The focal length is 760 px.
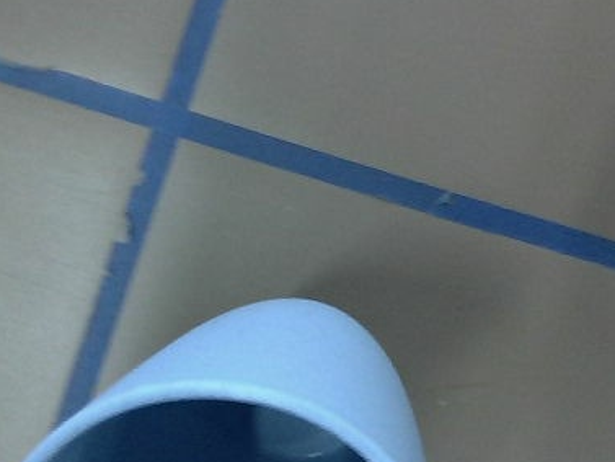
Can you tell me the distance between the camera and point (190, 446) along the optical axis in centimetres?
20.7

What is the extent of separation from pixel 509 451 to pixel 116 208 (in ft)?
0.55

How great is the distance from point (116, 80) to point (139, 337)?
8.9 centimetres

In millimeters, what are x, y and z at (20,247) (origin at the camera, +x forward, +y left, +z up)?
(272, 100, -6)

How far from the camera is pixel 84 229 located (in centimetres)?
27.1

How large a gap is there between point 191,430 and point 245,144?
10.3 centimetres

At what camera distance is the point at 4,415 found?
276 mm

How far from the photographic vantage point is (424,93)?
0.869 feet

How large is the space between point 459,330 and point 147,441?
0.414 ft

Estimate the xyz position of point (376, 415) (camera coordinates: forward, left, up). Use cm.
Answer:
(14.1, -1.3, -3.5)

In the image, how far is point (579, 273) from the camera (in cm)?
26.7

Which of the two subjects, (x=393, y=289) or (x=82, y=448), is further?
(x=393, y=289)

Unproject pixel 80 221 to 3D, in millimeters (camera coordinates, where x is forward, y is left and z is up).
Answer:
(271, 79, 3)

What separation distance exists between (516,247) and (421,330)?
0.149 feet

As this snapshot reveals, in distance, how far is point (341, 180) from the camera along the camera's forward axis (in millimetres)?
267

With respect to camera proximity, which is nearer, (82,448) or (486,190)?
(82,448)

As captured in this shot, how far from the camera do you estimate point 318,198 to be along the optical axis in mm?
268

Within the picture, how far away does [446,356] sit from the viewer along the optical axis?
0.27m

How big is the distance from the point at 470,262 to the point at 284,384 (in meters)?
0.15

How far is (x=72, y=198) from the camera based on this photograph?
0.886 feet
